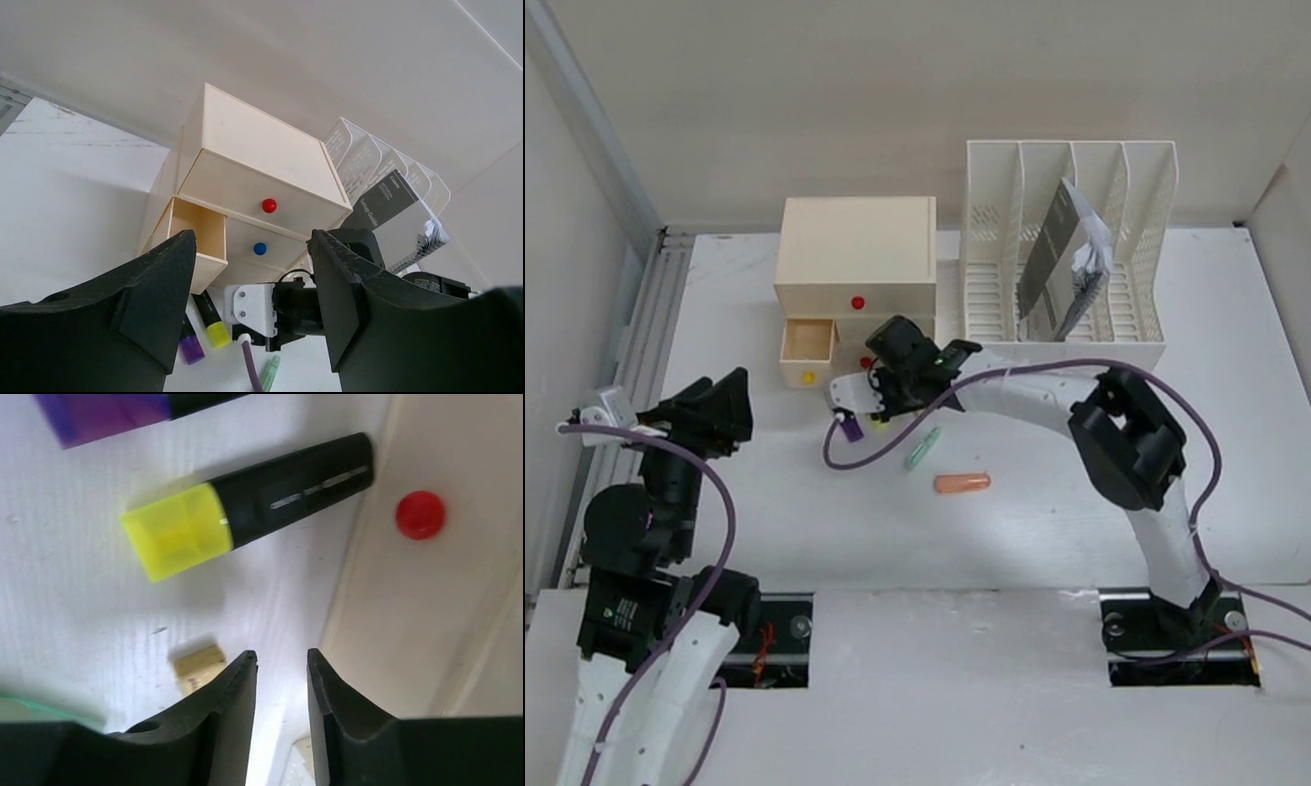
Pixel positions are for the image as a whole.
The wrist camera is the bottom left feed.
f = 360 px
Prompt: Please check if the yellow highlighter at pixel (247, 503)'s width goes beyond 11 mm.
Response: Yep.

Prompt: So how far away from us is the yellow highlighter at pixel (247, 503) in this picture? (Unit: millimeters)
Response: 130 mm from the camera.

